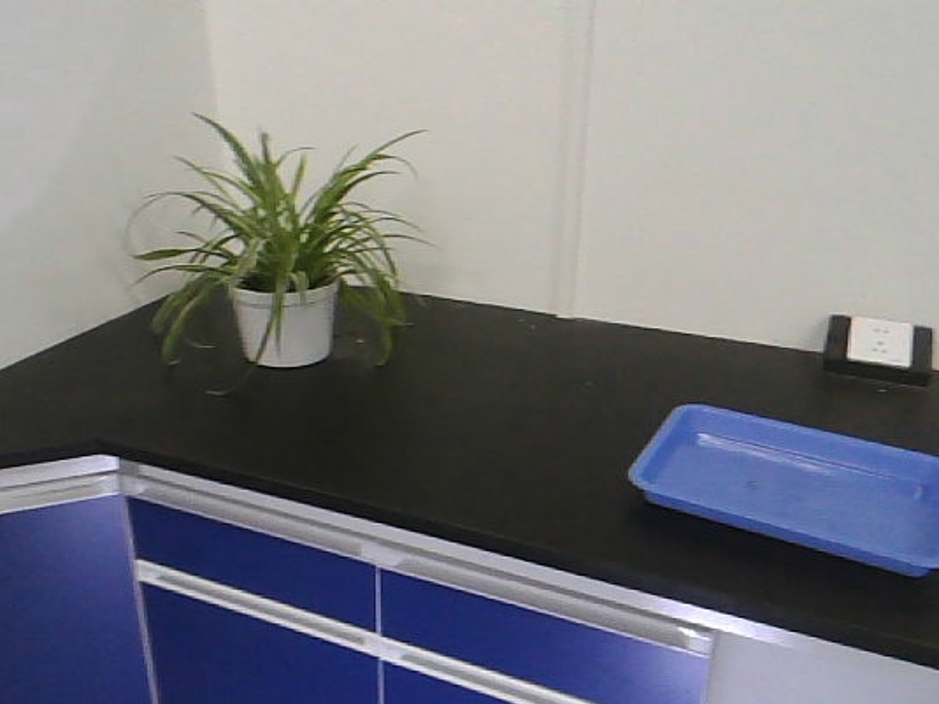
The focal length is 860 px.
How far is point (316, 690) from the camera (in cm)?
114.4
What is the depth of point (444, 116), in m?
1.492
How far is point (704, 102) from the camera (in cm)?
134.3
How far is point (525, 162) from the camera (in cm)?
146.2
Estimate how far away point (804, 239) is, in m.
1.371
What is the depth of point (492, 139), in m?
1.480
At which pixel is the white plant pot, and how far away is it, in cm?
(299, 322), 149.5 cm
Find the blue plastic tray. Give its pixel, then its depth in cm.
(895, 510), 95.0 cm
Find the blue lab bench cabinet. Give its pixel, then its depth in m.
(35, 641), 1.250 m
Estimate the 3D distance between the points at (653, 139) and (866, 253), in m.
0.372
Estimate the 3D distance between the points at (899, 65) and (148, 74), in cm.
126.5
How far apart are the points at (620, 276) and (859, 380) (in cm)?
40.7
